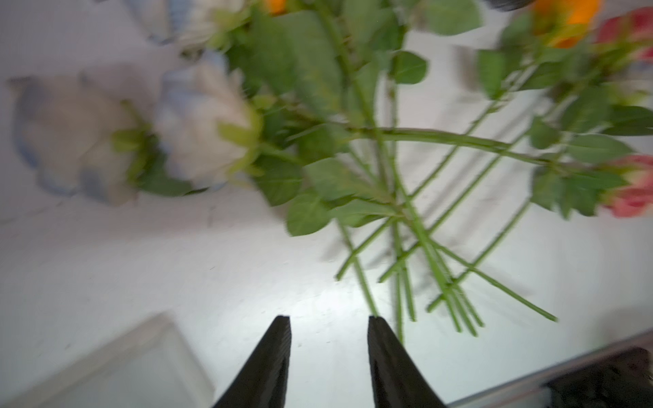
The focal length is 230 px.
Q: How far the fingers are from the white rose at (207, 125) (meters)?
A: 0.119
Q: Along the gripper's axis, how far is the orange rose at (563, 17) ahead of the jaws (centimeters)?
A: 24.6
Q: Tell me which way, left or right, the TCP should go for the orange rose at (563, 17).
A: right
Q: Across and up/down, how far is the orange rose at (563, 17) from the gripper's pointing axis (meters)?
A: right 0.260, up 0.144
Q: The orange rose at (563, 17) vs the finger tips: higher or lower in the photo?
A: higher
